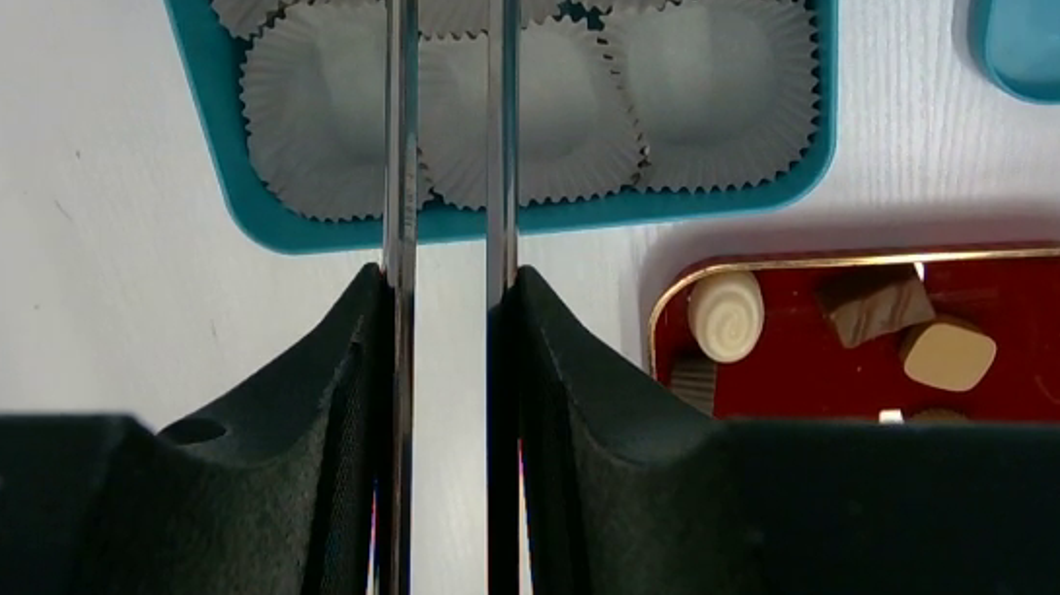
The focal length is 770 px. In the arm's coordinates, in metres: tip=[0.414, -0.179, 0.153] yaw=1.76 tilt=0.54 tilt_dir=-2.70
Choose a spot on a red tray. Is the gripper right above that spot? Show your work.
Red tray: at (1020, 292)
Where the gripper would land: (508, 112)
Gap right in the picture ≈ 0.185 m
Gap up in the picture ≈ -0.059 m
Picture right, in the arm's axes = (cos(yaw), sin(yaw)) = (cos(1.76), sin(1.76)) = (-0.188, 0.982)
Picture up, in the arm's axes = (-sin(yaw), cos(yaw)) = (-0.982, -0.188)
Move = gap right × picture right + gap up × picture up = 0.185 × (-0.188, 0.982) + (-0.059) × (-0.982, -0.188) = (0.023, 0.193) m
Goal = tip + move = (0.414, -0.179) + (0.023, 0.193) = (0.437, 0.014) m
Distance to move = √(0.023² + 0.193²) = 0.194 m
Lined up (within 0.02 m)? 0.194 ≥ 0.02, so no
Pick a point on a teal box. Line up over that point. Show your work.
Teal box: at (212, 55)
Where the gripper would land: (508, 112)
Gap right in the picture ≈ -0.091 m
Gap up in the picture ≈ 0.026 m
Picture right, in the arm's axes = (cos(yaw), sin(yaw)) = (cos(1.76), sin(1.76)) = (-0.188, 0.982)
Picture up, in the arm's axes = (-sin(yaw), cos(yaw)) = (-0.982, -0.188)
Move = gap right × picture right + gap up × picture up = -0.091 × (-0.188, 0.982) + 0.026 × (-0.982, -0.188) = (-0.008, -0.094) m
Goal = tip + move = (0.414, -0.179) + (-0.008, -0.094) = (0.406, -0.273) m
Distance to move = √((-0.008)² + (-0.094)²) = 0.094 m
Lined up before the move (within 0.02 m)? 0.094 ≥ 0.02, so no
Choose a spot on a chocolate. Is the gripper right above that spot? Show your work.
Chocolate: at (868, 302)
Where the gripper would land: (508, 112)
Gap right in the picture ≈ 0.128 m
Gap up in the picture ≈ -0.059 m
Picture right, in the arm's axes = (cos(yaw), sin(yaw)) = (cos(1.76), sin(1.76)) = (-0.188, 0.982)
Picture up, in the arm's axes = (-sin(yaw), cos(yaw)) = (-0.982, -0.188)
Move = gap right × picture right + gap up × picture up = 0.128 × (-0.188, 0.982) + (-0.059) × (-0.982, -0.188) = (0.034, 0.137) m
Goal = tip + move = (0.414, -0.179) + (0.034, 0.137) = (0.448, -0.042) m
Distance to move = √(0.034² + 0.137²) = 0.141 m
Lined up (within 0.02 m)? 0.141 ≥ 0.02, so no
